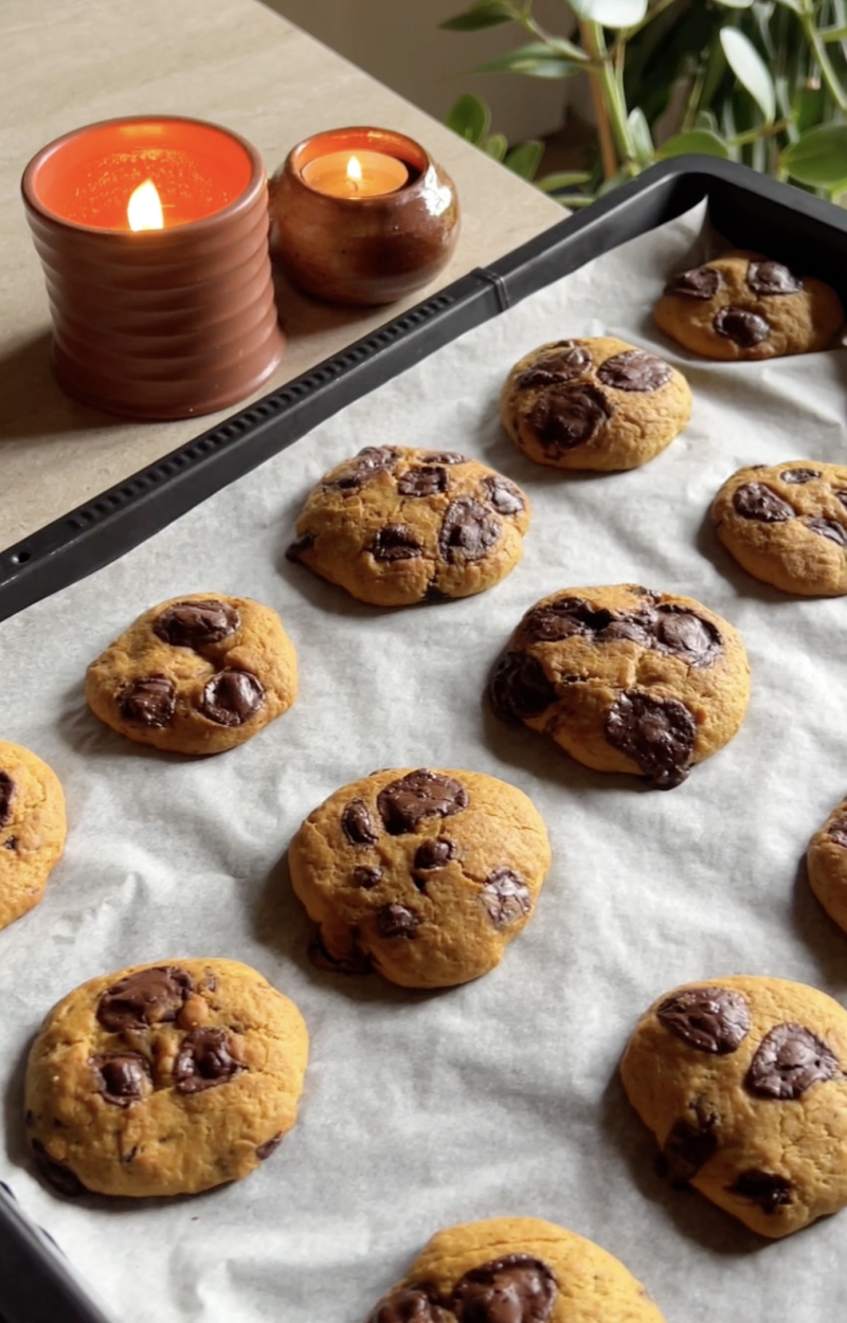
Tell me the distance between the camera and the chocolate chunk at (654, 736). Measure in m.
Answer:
Looks like 0.591 metres.
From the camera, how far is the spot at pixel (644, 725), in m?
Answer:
Roughly 0.592 metres.
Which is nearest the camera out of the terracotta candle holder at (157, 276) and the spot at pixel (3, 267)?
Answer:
The terracotta candle holder at (157, 276).
